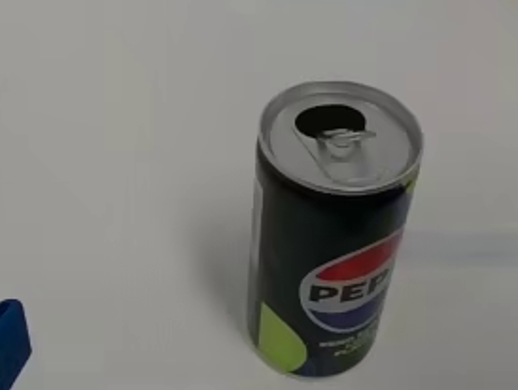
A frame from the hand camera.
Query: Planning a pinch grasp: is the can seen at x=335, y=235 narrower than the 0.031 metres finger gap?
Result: No.
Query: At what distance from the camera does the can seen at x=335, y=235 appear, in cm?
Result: 22.8 centimetres.
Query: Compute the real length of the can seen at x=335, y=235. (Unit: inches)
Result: 4.4 inches.
